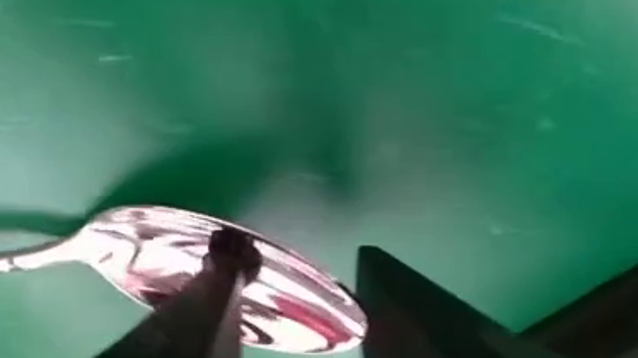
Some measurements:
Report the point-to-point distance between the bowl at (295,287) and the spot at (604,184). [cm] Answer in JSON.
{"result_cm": 6.4}
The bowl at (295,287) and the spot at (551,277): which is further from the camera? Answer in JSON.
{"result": "spot at (551,277)"}
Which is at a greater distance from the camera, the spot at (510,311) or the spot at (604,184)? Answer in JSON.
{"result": "spot at (510,311)"}
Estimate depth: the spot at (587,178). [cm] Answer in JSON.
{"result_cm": 11.4}
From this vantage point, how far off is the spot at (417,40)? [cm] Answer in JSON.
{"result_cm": 8.5}
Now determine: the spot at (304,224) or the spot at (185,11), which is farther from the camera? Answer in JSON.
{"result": "spot at (304,224)"}
